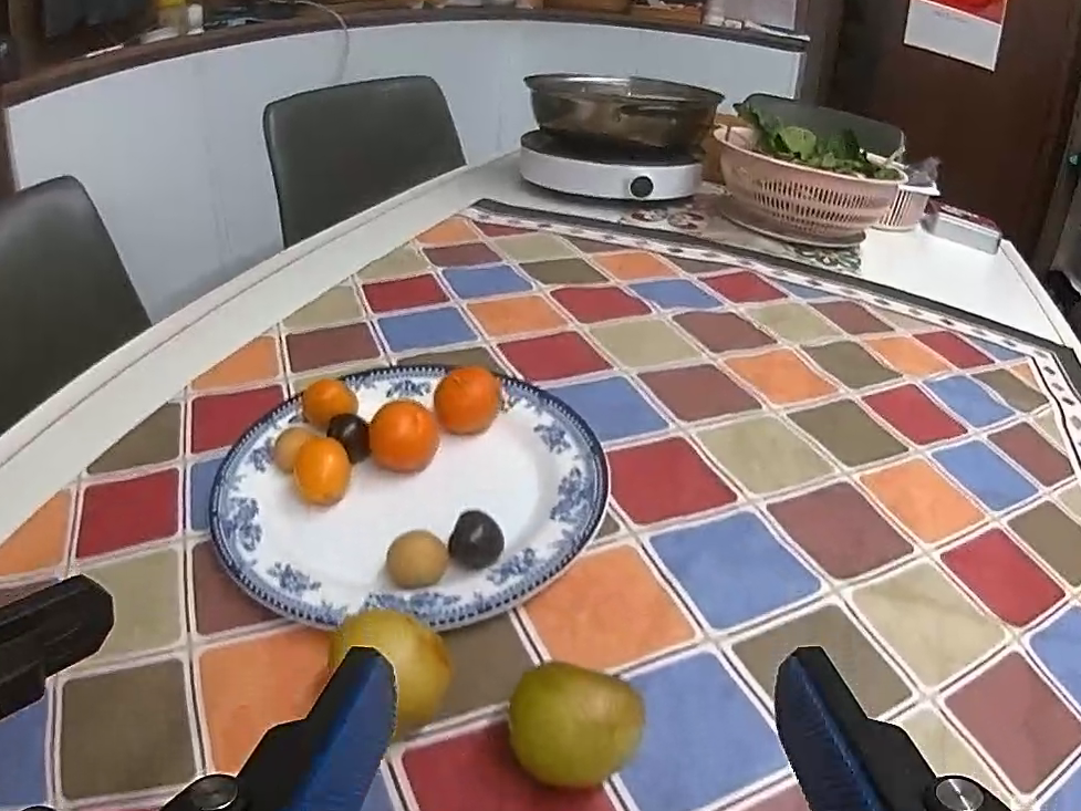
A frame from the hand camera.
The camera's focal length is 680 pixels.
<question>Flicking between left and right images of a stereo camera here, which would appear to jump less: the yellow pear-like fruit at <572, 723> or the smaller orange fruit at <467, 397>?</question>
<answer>the smaller orange fruit</answer>
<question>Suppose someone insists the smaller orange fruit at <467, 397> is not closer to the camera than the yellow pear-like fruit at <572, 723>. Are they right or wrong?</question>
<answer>right</answer>
